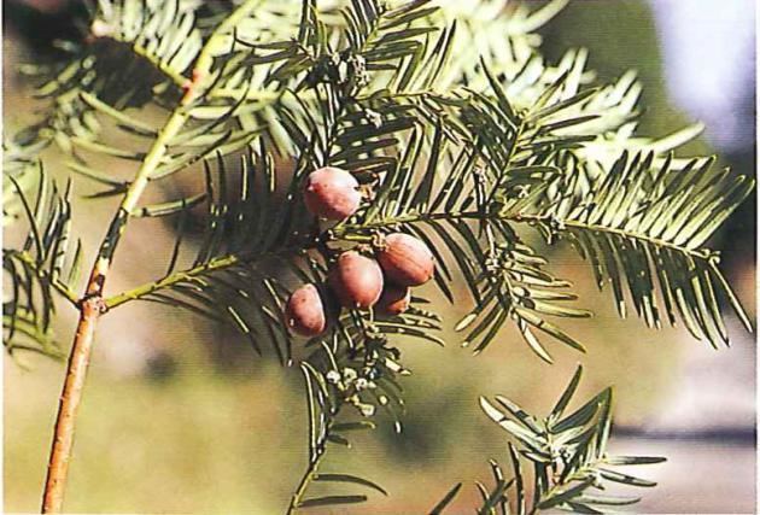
From where this photo was taken, how far away is the brown seed @ column 332, row 193 in mm? Reply in plain English.
It's roughly 548 millimeters from the lens.
Judging from the image, how far is pixel column 317, row 53 from the brown seed @ column 332, row 193 in mm? Reply in plain English.
Roughly 63 millimeters.
Between pixel column 504, row 151 and the seed cluster @ column 354, row 265, what's the distance in mm? Reply in plain English.
Roughly 74 millimeters in a straight line.
